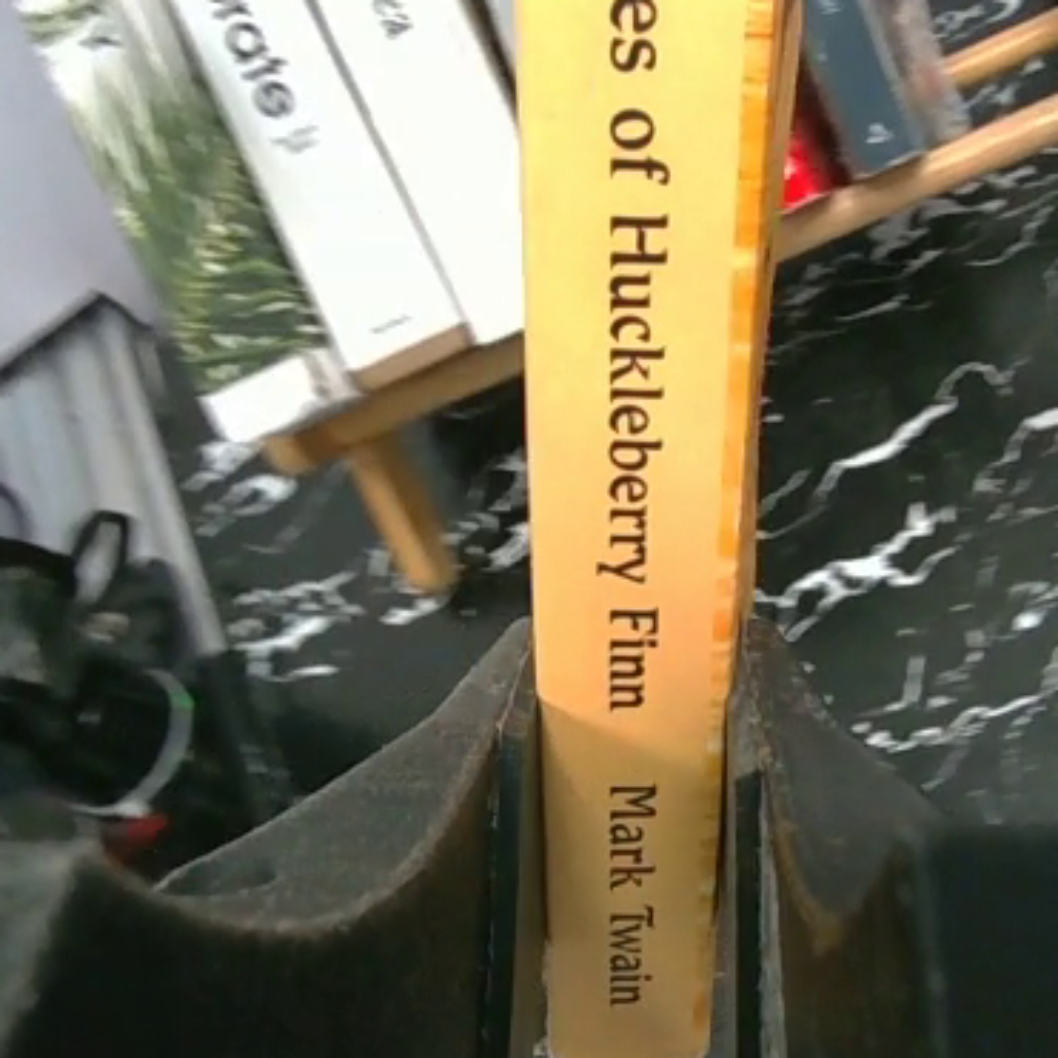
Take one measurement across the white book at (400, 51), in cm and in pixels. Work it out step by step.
True span ≈ 4.3 cm
Edges: (352, 75), (475, 16)
Span in the image = √((475 - 352)² + (75 - 16)²) = 136 px
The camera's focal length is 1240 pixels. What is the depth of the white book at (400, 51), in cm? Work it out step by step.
Depth = focal length · true span / span in the image = 1240 · 4.3 / 136 = 39.2 cm
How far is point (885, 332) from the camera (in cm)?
51.4
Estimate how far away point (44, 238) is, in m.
0.69
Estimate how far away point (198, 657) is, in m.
0.56
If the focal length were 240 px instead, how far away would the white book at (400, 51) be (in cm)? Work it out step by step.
Depth = focal length · true span / span in the image = 240 · 4.3 / 136 = 7.6 cm
